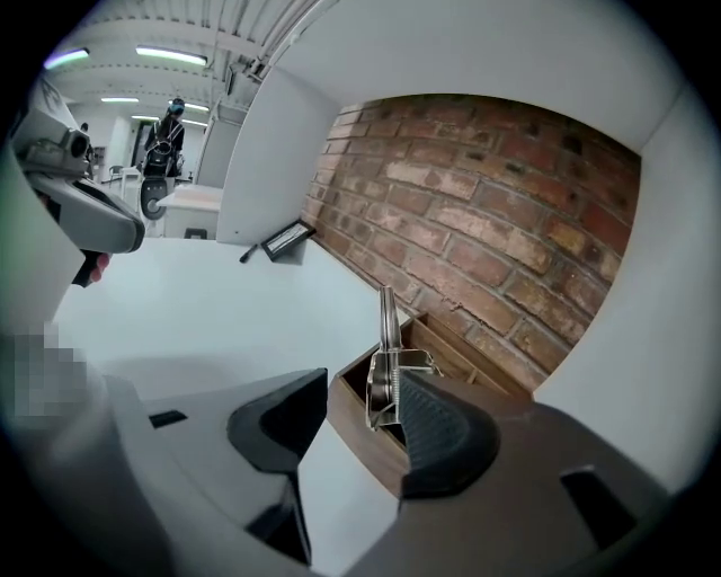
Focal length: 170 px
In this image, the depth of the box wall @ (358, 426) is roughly 128 mm.
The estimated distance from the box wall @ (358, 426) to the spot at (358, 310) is 234 mm.
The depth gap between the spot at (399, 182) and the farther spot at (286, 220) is 146 mm.
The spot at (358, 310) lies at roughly 350 mm from the camera.
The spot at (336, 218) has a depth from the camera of 508 mm.
